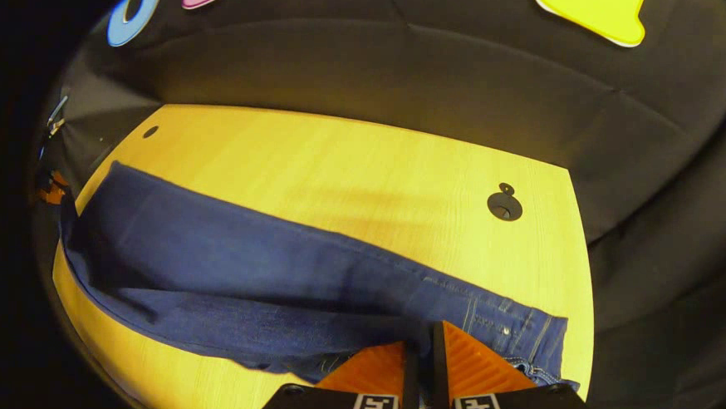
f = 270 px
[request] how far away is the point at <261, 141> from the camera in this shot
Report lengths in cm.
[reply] 42.1 centimeters
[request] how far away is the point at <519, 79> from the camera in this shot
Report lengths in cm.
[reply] 25.9 centimeters
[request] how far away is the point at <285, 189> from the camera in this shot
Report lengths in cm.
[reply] 36.4 centimeters
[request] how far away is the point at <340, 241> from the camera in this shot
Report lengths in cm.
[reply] 29.2 centimeters
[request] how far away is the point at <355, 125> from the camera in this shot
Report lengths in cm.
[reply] 43.9 centimeters
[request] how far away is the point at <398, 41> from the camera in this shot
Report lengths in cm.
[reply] 26.7 centimeters
